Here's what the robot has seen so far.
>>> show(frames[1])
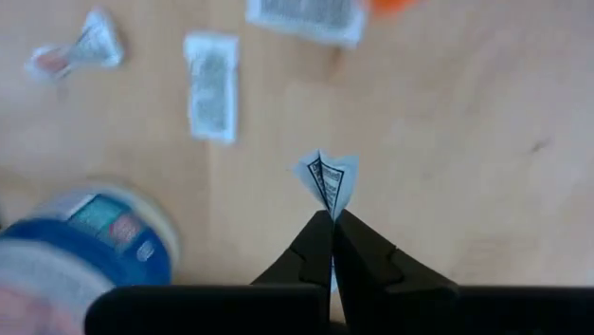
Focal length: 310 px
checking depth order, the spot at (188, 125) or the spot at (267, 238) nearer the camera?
The spot at (188, 125)
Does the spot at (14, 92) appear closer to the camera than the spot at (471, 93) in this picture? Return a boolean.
False
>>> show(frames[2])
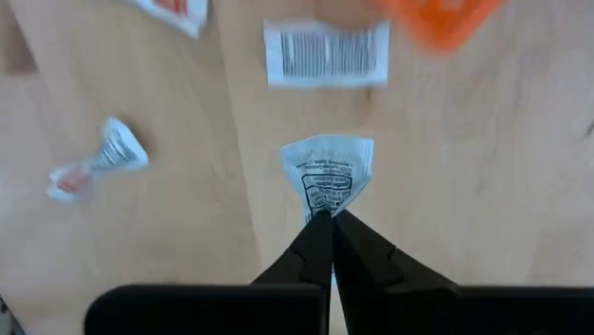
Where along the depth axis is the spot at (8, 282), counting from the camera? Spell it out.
Twenty-one centimetres
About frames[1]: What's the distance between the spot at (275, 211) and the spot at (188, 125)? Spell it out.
Eight centimetres
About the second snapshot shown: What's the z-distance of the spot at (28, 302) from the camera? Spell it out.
Twenty-one centimetres
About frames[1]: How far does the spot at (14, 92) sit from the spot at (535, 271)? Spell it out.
Thirty-eight centimetres
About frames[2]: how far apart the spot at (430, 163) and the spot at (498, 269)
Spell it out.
Eleven centimetres
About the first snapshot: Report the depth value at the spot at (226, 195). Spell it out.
Twenty-two centimetres
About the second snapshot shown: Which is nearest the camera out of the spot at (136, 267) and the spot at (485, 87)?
The spot at (485, 87)
